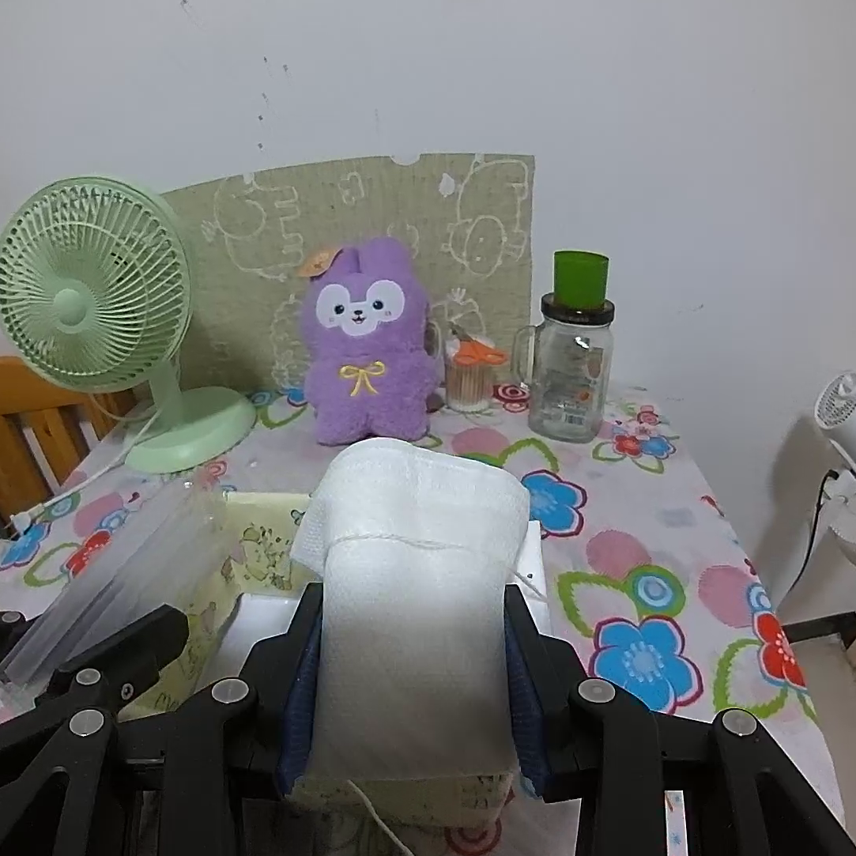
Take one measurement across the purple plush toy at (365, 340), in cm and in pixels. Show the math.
Actual span ≈ 12.3 cm
Endpoints: (305, 344), (424, 337)
Apparent span = √((424 - 305)² + (344 - 337)²) = 119 px
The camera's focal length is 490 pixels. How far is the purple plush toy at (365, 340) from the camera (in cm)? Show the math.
Distance from the camera = focal length × actual span / apparent span = 490 × 12.3 / 119 = 50.6 cm
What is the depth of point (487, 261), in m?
0.513
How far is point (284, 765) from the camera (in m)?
0.067
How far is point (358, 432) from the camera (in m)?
0.492
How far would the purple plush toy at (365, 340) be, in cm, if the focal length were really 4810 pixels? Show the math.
Distance from the camera = focal length × actual span / apparent span = 4810 × 12.3 / 119 = 497.2 cm
